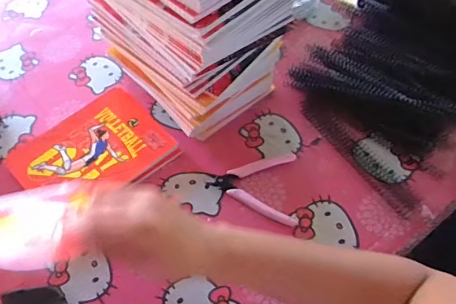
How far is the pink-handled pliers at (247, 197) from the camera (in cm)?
55.7
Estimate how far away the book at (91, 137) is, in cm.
58.8
